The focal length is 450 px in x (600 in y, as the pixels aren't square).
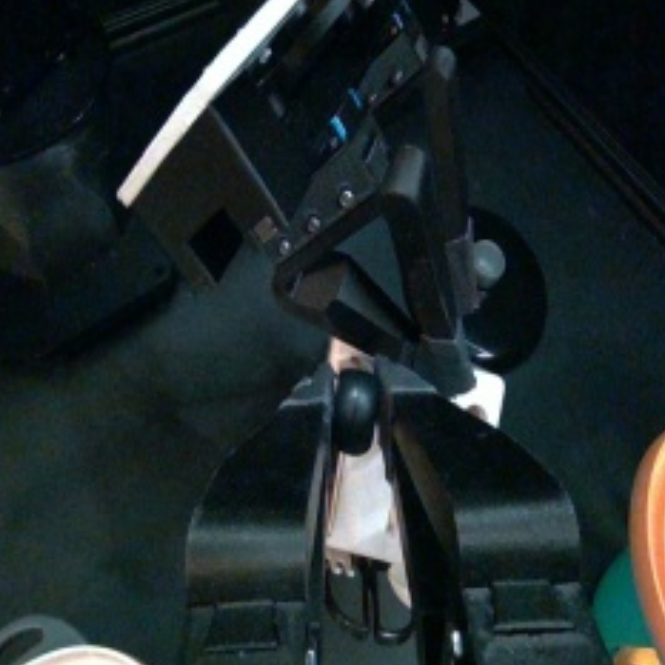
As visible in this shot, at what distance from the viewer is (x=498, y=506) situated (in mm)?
74

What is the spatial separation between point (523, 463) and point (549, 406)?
28.2cm

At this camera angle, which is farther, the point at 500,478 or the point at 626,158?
the point at 626,158

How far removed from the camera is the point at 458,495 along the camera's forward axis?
78 millimetres

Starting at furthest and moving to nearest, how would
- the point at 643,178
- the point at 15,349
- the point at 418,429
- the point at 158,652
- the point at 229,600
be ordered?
the point at 643,178
the point at 15,349
the point at 158,652
the point at 418,429
the point at 229,600

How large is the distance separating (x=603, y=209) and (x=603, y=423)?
17.6cm

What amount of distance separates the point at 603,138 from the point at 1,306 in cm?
54.7

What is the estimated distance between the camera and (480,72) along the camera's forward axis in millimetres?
504

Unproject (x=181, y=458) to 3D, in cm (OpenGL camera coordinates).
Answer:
(-10.3, -6.4, -30.2)

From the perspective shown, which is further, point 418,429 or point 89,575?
point 89,575

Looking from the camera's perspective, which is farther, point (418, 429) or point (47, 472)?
point (47, 472)

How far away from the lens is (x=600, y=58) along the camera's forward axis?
436 mm

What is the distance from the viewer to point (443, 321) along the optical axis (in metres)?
0.153

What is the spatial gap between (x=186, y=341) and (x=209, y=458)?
0.075 m

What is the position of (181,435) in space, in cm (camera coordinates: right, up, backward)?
(-10.5, -5.3, -30.8)

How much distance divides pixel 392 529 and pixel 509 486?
0.349 feet

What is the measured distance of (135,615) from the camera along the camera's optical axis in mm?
261

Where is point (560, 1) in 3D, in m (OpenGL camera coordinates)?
(0.231, 0.251, -0.451)

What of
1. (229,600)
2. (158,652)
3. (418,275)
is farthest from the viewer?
(158,652)

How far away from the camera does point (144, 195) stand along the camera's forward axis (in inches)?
4.13

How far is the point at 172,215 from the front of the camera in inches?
4.24

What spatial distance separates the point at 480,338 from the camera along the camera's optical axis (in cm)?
34.2

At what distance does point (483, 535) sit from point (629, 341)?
0.363 meters
